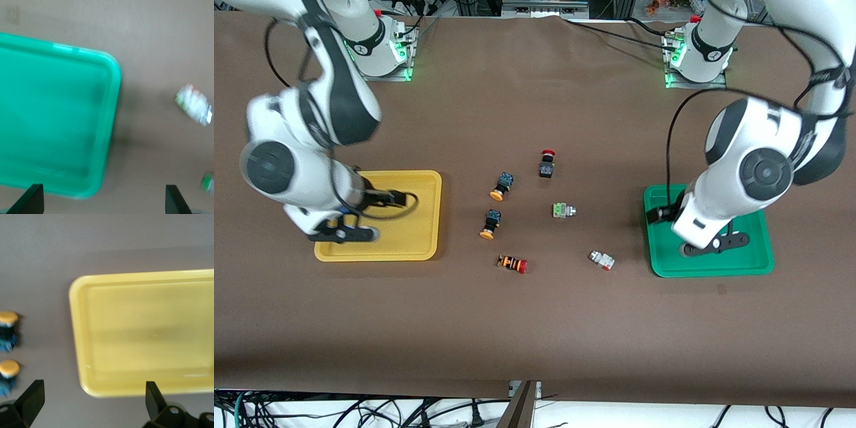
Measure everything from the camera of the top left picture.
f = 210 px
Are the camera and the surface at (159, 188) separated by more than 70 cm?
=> no
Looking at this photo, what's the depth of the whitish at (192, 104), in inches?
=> around 13.8 in
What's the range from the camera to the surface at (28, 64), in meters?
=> around 0.362 m
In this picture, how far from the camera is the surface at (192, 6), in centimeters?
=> around 32.0 cm
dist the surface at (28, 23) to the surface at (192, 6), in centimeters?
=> around 26.3 cm
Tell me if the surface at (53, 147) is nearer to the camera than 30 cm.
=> no
